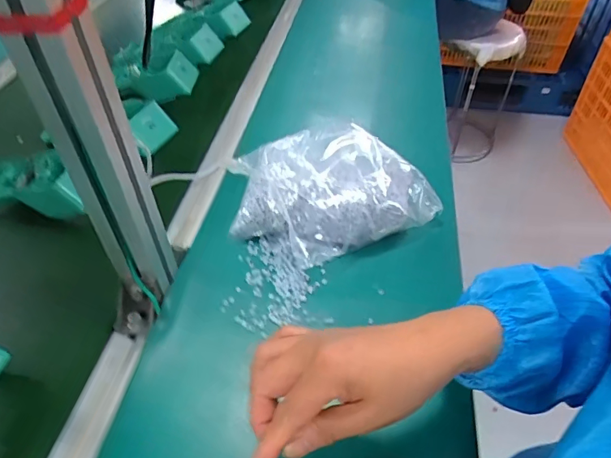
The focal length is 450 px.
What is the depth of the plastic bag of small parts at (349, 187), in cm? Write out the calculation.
Opposite edges: (229, 233), (410, 163)
Real size: about 22.6 cm
Apparent size = sqrt((410 - 229)^2 + (233 - 163)^2) = 194 px
Depth = focal length * real size / apparent size = 450 * 22.6 / 194 = 52.4 cm
